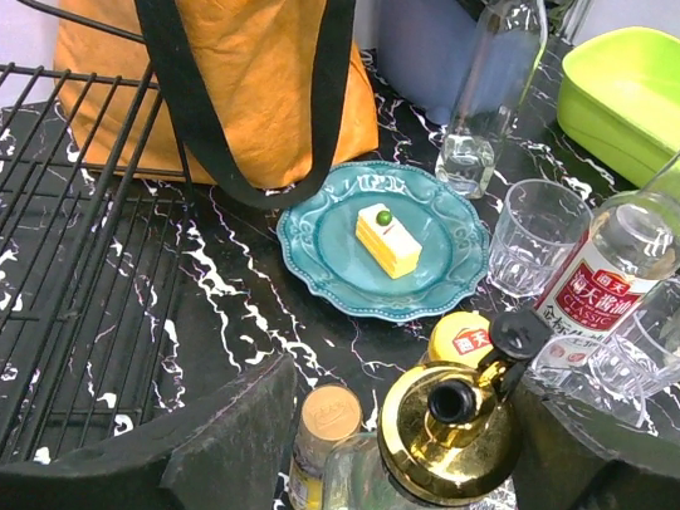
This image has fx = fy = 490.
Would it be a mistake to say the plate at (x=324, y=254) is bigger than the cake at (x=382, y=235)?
no

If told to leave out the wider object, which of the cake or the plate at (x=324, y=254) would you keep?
the cake

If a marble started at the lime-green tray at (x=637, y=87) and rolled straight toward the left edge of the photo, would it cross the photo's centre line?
yes

